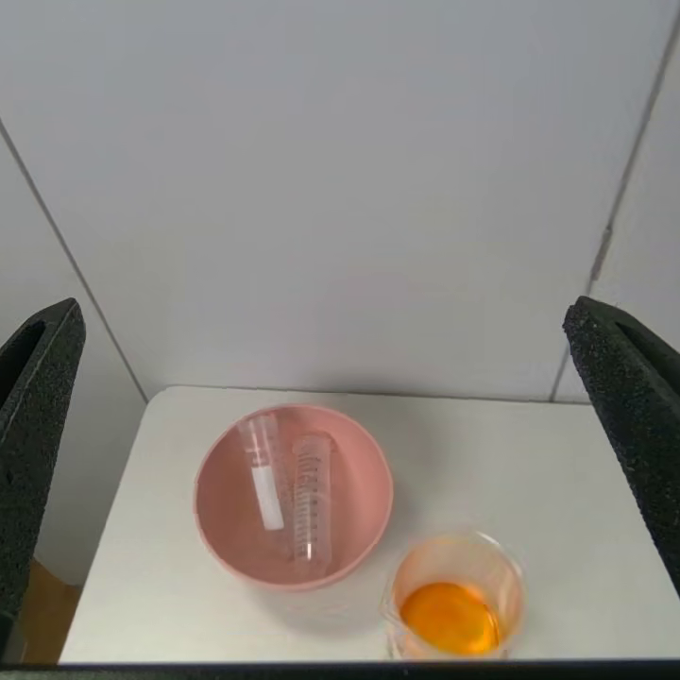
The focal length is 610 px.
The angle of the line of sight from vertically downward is 38 deg.
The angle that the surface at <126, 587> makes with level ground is 0 deg.
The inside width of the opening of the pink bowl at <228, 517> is 13.5cm.
